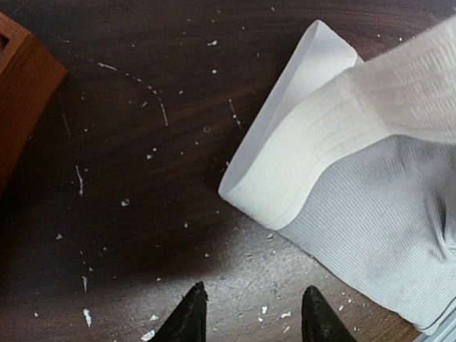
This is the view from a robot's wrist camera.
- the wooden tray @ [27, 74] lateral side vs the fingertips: left
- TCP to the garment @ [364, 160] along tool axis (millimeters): 79
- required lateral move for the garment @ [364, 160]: right
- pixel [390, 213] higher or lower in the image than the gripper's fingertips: higher
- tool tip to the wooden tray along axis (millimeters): 29
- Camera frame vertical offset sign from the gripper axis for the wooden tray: up
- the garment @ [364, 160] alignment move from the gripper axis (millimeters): right 68, then up 23
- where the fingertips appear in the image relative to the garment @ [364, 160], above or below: below
